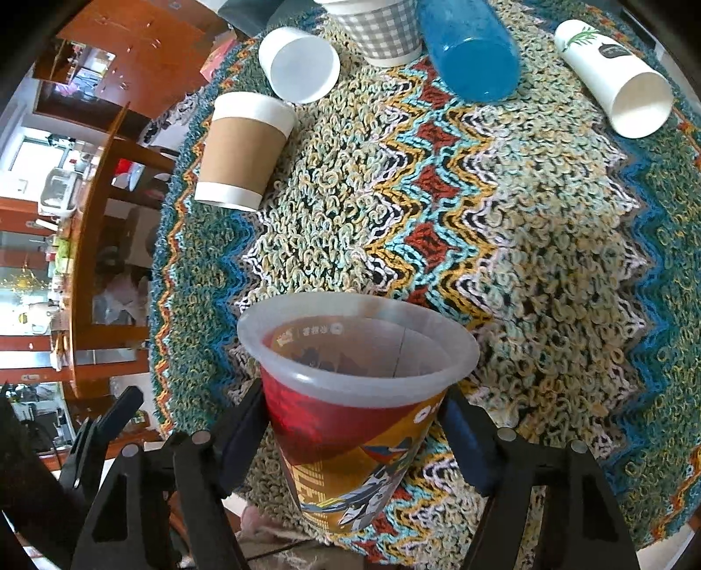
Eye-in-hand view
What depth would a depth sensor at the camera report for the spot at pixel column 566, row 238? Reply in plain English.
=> It's 4.3 in away.
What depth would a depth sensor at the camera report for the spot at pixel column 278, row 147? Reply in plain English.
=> It's 6.6 in away.
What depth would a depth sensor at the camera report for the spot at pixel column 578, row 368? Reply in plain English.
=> It's 4.2 in away.
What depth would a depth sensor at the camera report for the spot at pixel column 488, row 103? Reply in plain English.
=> It's 4.9 in away.
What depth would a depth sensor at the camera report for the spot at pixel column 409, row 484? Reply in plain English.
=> It's 5.5 in away.
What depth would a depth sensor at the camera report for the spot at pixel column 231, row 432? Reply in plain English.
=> It's 2.9 in away.
